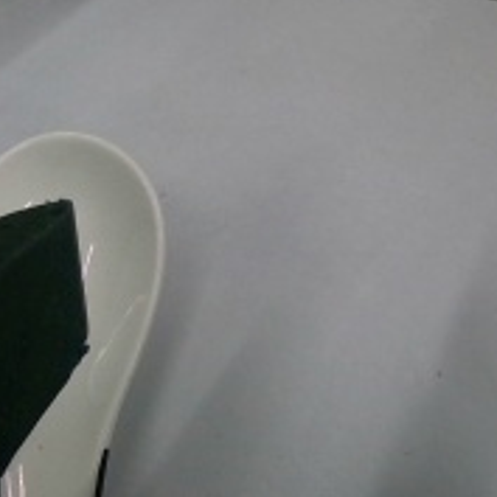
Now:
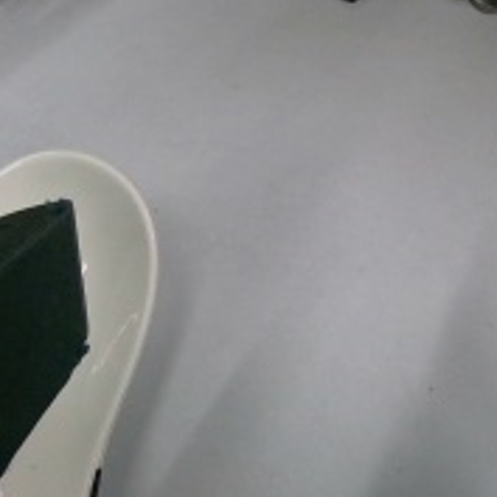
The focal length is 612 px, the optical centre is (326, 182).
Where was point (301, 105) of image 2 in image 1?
[309, 90]
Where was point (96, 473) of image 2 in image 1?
[104, 453]
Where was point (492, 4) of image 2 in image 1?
out of view
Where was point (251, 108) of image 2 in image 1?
[258, 92]
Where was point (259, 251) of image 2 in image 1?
[266, 235]
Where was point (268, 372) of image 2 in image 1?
[275, 355]
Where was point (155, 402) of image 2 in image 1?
[162, 385]
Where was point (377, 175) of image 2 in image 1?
[385, 160]
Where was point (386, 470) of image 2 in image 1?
[393, 453]
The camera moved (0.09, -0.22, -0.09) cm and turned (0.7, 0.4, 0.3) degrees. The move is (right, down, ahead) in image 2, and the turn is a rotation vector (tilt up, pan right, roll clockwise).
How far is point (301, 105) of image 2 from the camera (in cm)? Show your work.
Match in image 1: (309, 90)
Lens distortion: small
Without the rotation = (309, 90) rotated by (-0.7, -0.4, -0.3) degrees = (304, 98)
Disparity in y = 98 - 105 = -7 px, too small to triangulate
Estimated depth ~ 19.1 cm
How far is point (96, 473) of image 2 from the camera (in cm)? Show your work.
Match in image 1: (104, 453)
Lens distortion: small
Without the rotation = (104, 453) rotated by (-0.7, -0.4, -0.3) degrees = (99, 464)
Disparity in y = 464 - 473 = -9 px, too small to triangulate
Estimated depth ~ 12.0 cm
